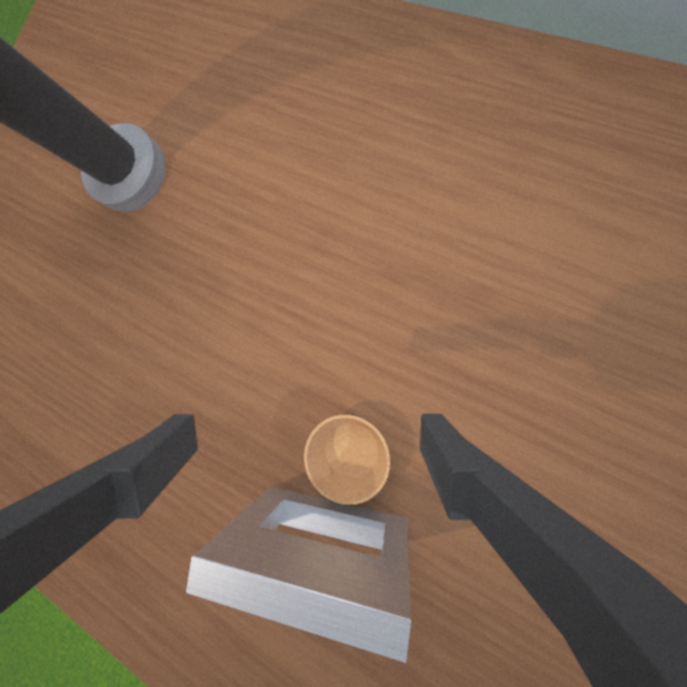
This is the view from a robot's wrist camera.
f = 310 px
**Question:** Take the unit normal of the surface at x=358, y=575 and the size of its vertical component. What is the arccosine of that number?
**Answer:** Approx. 90 deg.

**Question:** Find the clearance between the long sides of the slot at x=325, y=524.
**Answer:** Approx. 4.6 centimeters.

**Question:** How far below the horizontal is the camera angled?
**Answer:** Approx. 78 deg.

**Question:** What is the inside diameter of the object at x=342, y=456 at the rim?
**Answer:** Approx. 6.4 centimeters.

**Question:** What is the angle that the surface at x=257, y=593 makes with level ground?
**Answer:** Approx. 0 deg.

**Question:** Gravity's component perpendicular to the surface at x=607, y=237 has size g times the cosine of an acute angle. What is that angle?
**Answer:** Approx. 0 deg.

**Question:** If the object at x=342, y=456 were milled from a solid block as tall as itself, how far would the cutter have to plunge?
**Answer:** Approx. 2.7 centimeters.

